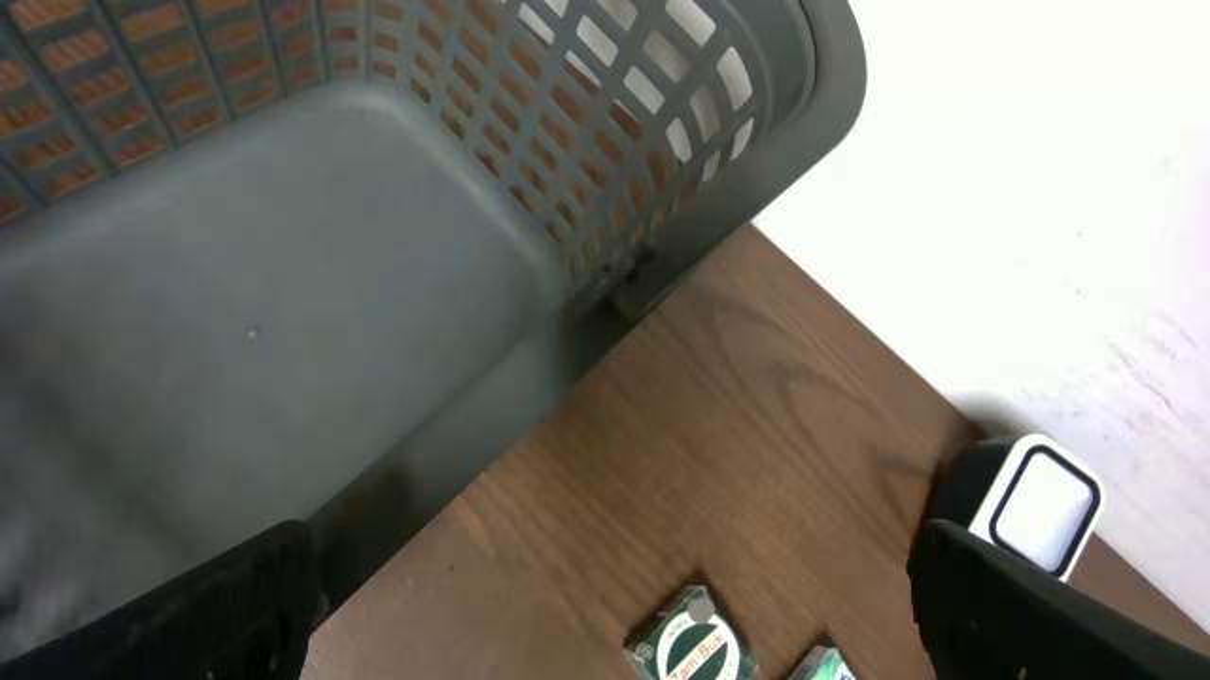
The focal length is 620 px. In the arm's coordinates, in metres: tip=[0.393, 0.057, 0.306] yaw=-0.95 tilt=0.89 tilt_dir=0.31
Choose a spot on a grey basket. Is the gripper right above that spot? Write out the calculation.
Grey basket: at (322, 284)
Spot straight below the gripper: (420, 577)
Offset right in the picture ≈ -0.079 m
Offset up in the picture ≈ 0.162 m
Picture right, in the arm's axes = (cos(yaw), sin(yaw)) = (cos(-0.95), sin(-0.95)) = (0.582, -0.813)
Picture up, in the arm's axes = (-sin(yaw), cos(yaw)) = (0.813, 0.582)
Move = offset right × picture right + offset up × picture up = -0.079 × (0.582, -0.813) + 0.162 × (0.813, 0.582) = (0.086, 0.159) m
Target = tip + move = (0.393, 0.057) + (0.086, 0.159) = (0.479, 0.216) m
Length of the move = √(0.086² + 0.159²) = 0.181 m
Lined up (within 0.02 m)? 0.181 ≥ 0.02, so no
